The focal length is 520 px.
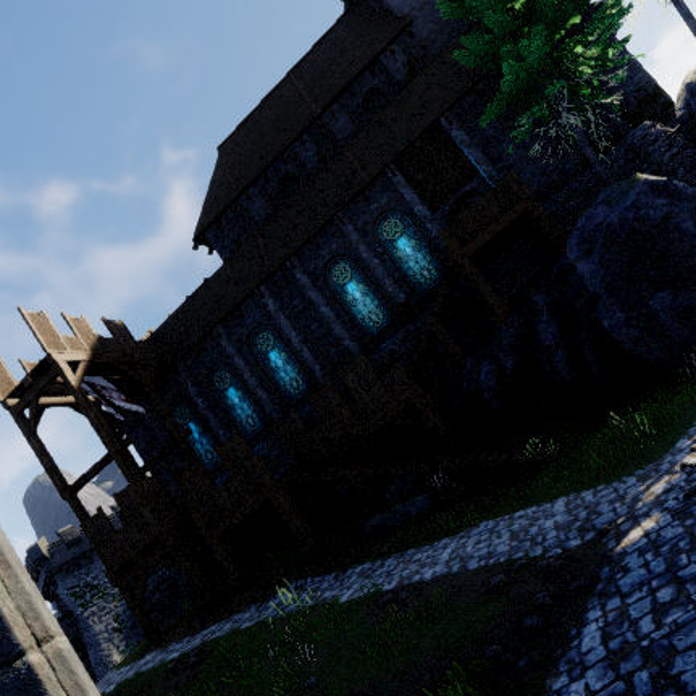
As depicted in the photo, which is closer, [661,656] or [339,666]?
[661,656]

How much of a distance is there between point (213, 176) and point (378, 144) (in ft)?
40.4

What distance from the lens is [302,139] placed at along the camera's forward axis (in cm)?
2836

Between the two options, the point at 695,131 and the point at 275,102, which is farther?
the point at 275,102

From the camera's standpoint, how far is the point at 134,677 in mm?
15191

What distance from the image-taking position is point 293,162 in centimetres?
2884

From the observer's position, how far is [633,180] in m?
15.7

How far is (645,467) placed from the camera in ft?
32.8

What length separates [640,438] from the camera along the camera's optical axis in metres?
12.1

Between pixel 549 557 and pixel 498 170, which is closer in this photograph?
pixel 549 557

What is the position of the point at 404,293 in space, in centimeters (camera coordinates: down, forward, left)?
(-230, 2316, -261)

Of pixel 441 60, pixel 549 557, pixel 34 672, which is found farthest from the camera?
pixel 441 60

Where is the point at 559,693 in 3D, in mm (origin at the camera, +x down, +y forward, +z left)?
(3623, 4868, -2224)

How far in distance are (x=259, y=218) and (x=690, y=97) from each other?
1992 cm

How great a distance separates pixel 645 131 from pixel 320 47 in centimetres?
1939

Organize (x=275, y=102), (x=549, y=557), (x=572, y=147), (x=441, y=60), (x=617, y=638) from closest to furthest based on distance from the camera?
1. (x=617, y=638)
2. (x=549, y=557)
3. (x=572, y=147)
4. (x=441, y=60)
5. (x=275, y=102)

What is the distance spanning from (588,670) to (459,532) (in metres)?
8.09

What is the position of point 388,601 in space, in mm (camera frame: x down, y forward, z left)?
(5374, 10309, -877)

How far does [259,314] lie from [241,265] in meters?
3.01

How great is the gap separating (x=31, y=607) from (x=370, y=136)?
25393mm

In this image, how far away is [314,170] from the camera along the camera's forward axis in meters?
28.1

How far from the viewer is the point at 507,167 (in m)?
21.9

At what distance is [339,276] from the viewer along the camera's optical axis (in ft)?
79.9
